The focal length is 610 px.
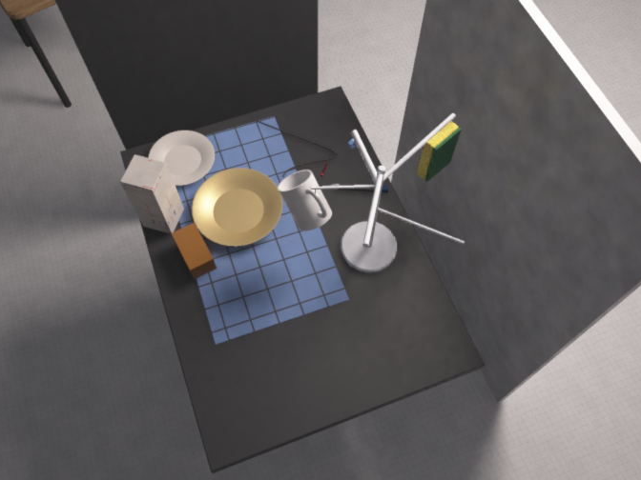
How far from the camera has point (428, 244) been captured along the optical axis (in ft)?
6.392

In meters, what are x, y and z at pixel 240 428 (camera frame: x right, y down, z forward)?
(-0.151, 0.358, 1.166)

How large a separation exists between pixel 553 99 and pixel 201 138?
2.576ft

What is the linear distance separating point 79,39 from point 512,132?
97.0cm

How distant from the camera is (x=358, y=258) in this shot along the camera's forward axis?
1.315 meters

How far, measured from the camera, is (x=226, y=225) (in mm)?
1360

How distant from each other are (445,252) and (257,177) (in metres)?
0.696

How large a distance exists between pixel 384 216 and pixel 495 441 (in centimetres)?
83.1

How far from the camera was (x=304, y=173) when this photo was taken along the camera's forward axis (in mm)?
1185

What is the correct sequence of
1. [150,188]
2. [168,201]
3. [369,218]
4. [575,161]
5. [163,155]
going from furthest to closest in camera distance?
[163,155] > [168,201] > [150,188] > [575,161] > [369,218]

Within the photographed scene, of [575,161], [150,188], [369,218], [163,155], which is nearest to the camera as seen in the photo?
[369,218]

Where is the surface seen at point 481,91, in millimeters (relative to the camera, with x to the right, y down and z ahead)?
(343, -317, 1316)

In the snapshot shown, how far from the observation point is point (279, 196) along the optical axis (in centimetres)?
137.1

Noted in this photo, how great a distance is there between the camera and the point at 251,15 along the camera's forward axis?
1501 millimetres

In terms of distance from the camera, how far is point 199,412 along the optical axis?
117.9 cm

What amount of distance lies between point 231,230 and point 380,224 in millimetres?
328

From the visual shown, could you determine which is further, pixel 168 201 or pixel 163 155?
pixel 163 155

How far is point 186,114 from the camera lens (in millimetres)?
1715

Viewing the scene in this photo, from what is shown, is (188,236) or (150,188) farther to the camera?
(188,236)

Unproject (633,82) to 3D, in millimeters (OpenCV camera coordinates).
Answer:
(1215, -612, 2394)

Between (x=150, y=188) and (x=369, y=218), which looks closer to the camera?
(x=369, y=218)

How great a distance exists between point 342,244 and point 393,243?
4.31 inches

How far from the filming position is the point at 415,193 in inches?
75.38
